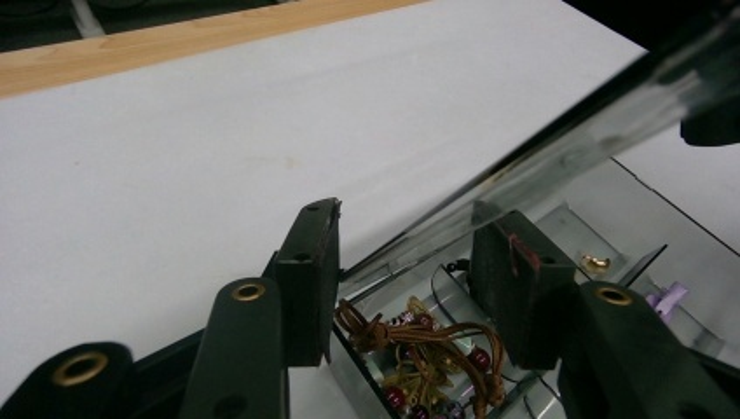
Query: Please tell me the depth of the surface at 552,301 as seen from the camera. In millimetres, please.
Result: I'd say 61 mm.
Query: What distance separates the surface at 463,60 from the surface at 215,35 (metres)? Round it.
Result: Estimated: 0.21 m.
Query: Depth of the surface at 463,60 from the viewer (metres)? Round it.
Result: Close to 0.33 m.
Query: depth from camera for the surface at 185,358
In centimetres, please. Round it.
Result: I'd say 7 cm.
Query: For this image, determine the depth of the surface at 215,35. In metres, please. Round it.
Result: Looks like 0.32 m.
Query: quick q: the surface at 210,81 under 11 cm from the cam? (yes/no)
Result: No
